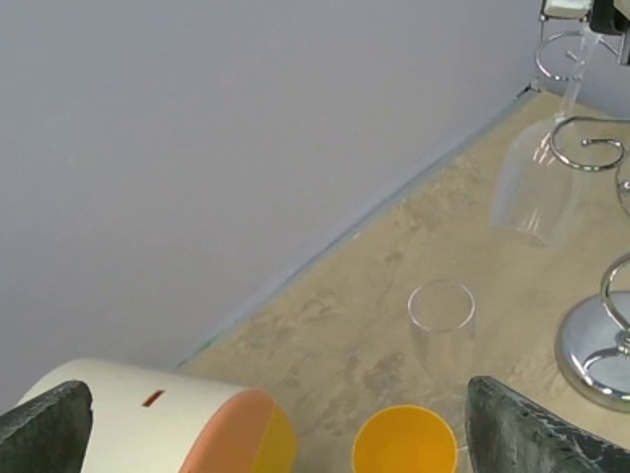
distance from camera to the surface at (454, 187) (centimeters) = 90.8
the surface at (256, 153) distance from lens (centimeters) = 74.1
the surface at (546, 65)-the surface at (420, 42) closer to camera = surface at (420, 42)
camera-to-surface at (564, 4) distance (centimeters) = 31.0
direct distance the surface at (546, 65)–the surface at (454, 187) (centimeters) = 29.7
